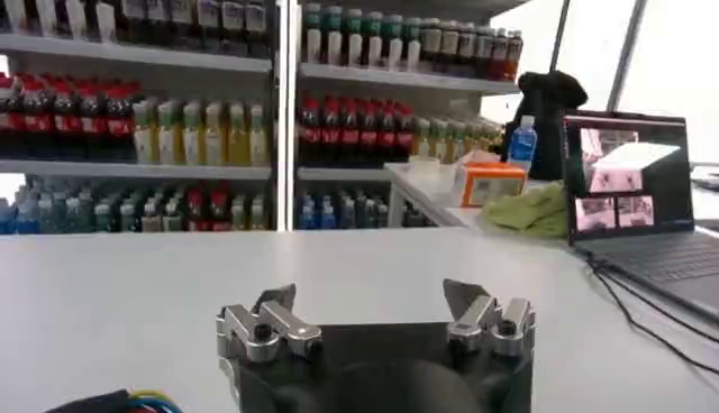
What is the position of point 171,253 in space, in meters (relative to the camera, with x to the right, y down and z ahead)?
(-0.264, 0.054, 0.507)

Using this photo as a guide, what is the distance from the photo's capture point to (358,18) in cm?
127.4

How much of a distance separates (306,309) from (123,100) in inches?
44.46

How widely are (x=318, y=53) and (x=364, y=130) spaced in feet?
1.017

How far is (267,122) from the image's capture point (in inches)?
50.69

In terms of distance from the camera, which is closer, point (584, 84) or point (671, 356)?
point (671, 356)

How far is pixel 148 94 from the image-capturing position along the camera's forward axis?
1.439m

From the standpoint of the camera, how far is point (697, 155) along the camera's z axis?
215.8 cm

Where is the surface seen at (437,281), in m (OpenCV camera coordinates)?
(0.100, 0.092, 0.504)

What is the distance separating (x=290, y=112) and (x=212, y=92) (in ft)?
1.845

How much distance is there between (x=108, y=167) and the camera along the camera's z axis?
1.162 meters

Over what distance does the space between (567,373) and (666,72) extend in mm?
2552

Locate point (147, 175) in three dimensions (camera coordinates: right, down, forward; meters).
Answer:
(-0.706, -0.123, 1.205)

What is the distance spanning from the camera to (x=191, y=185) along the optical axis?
1.447 metres

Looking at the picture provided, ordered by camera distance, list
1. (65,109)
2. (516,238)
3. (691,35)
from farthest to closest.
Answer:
1. (691,35)
2. (65,109)
3. (516,238)

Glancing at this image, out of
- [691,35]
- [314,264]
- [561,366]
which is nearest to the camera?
[561,366]

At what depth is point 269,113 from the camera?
1285mm

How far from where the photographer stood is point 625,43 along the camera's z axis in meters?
2.145

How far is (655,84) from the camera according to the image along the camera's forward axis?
2.165 m

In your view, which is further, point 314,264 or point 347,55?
point 347,55

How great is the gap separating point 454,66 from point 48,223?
4.959 feet

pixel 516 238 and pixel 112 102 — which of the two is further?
pixel 112 102

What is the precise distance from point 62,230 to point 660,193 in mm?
1651
